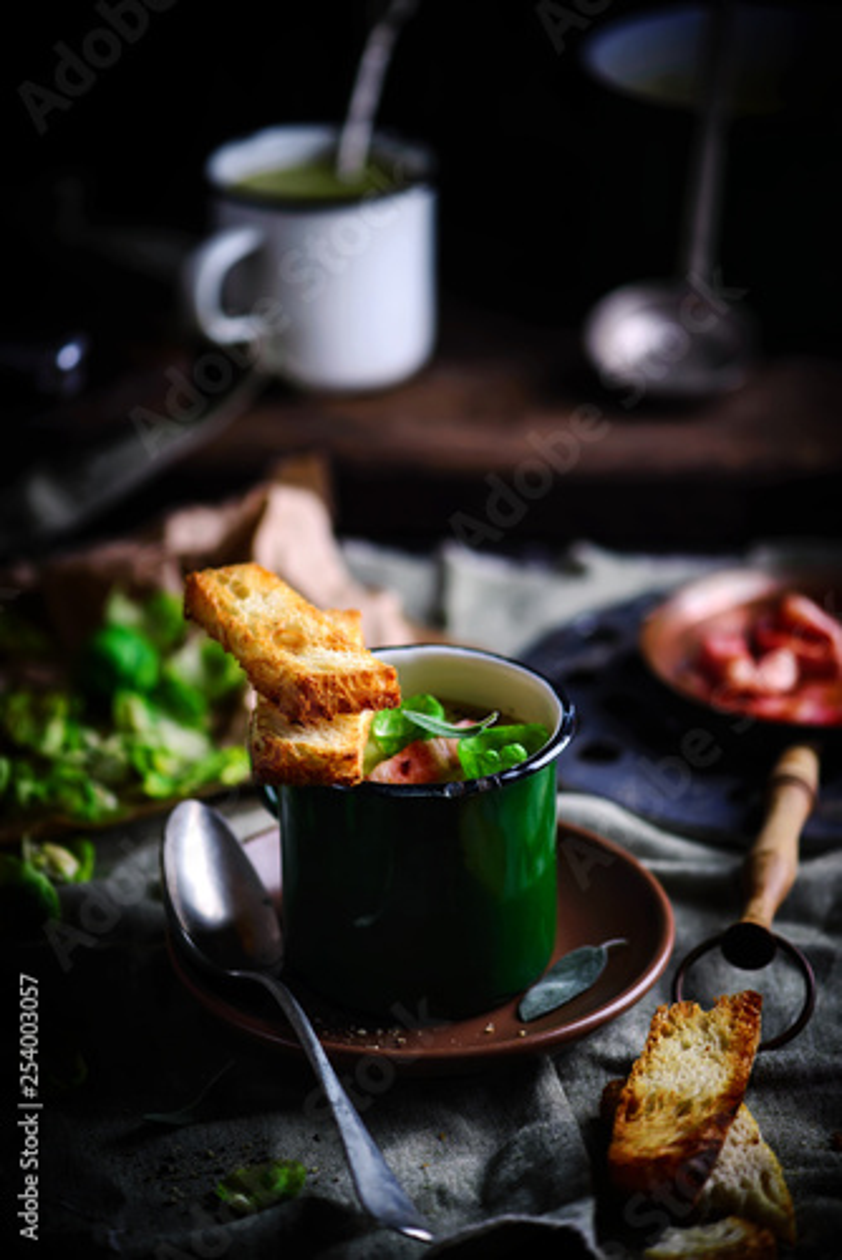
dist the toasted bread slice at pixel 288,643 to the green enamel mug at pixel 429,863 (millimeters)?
About 69 mm.
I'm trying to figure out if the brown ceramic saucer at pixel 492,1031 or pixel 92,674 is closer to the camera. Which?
The brown ceramic saucer at pixel 492,1031.
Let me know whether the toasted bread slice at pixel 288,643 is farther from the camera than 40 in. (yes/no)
No.
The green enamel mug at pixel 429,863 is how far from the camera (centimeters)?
About 62.3 cm.
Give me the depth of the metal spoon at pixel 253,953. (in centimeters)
About 65.5 cm.
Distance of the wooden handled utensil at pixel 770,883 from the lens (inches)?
About 26.7 in.
